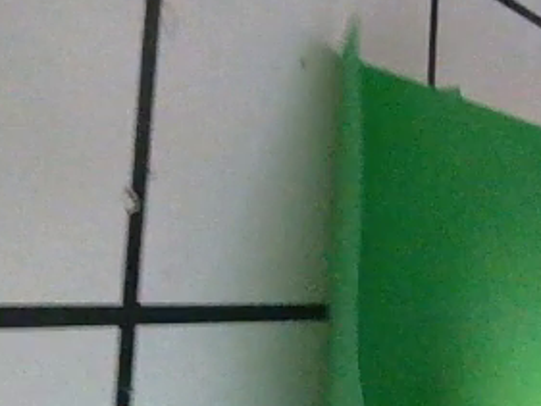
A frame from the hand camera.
1. Of pixel (39, 351) and pixel (472, 339), which is a longer way from the camera?
pixel (472, 339)
2. Would you say pixel (89, 308) or pixel (507, 108) is farther from the camera?
pixel (507, 108)
3. What's the distance from my viewpoint to pixel (270, 264)? In millimetres, please. Leave out the unit.
167
4. Measure pixel (507, 108) to pixel (39, 351), straight line. In millimetres, please. Leave out the unit.
179
5. What's the distance to pixel (162, 208) from the camera position? In millimetres, please. Leave out the unit.
144
6. How distant is pixel (472, 339) from pixel (270, 264)? In millimetres, please. Leave out the unit.
55
